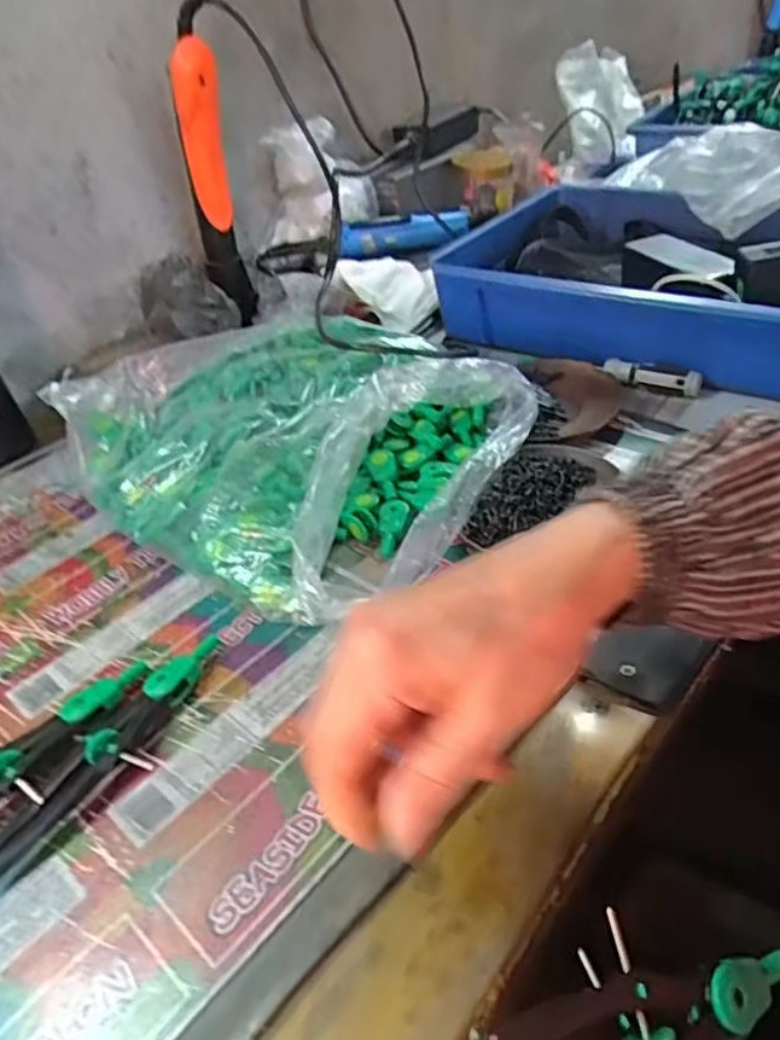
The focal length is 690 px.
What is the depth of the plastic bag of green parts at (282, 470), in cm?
48.9
